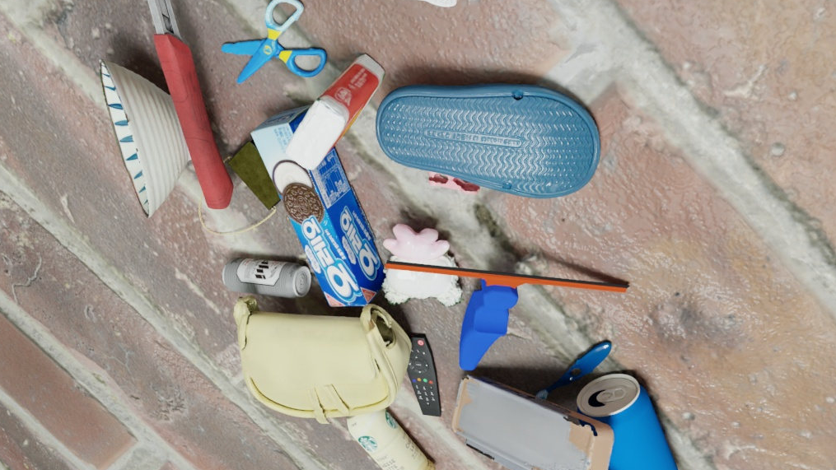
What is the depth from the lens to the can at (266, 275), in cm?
93.7
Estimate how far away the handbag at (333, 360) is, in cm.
90.5
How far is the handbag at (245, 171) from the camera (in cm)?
90.1
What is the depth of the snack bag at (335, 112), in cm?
73.1
